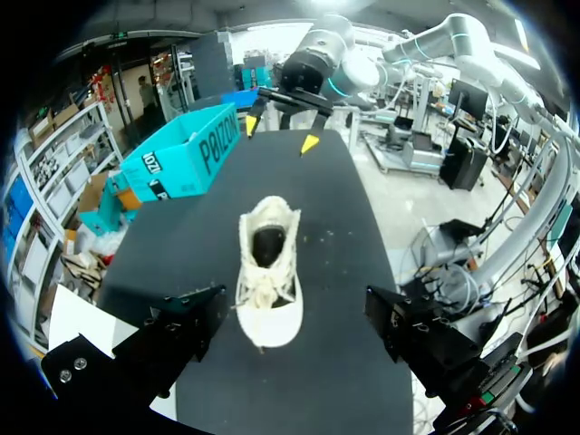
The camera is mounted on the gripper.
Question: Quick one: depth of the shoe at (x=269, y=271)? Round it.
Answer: approx. 23 cm

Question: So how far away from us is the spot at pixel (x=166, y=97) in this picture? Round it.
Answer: approx. 230 cm

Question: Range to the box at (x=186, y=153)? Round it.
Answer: approx. 38 cm

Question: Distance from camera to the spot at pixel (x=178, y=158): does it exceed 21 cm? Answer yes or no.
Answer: yes

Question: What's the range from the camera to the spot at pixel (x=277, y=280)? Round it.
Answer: approx. 23 cm

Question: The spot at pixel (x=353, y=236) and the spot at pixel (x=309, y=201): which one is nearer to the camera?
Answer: the spot at pixel (x=353, y=236)

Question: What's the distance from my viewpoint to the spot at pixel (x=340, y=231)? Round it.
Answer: approx. 38 cm

